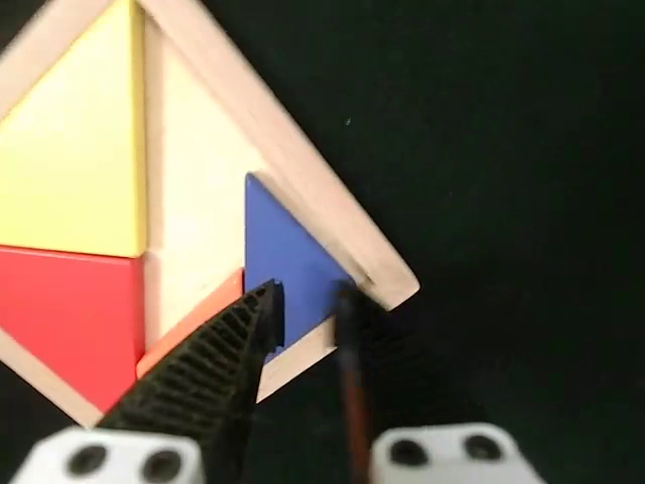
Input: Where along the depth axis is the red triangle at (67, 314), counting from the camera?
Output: Roughly 150 mm.
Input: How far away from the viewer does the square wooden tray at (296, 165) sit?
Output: Roughly 137 mm.
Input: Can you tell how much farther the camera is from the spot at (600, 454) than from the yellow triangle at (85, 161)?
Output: Roughly 47 mm.
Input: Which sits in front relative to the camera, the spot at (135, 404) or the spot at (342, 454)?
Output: The spot at (135, 404).
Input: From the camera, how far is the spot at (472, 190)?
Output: Roughly 143 mm.
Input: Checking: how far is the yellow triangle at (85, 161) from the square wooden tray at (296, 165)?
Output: Roughly 61 mm.
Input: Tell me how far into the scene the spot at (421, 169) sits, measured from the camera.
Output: Roughly 140 mm.
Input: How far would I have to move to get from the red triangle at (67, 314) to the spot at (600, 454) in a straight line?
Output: Roughly 205 mm.
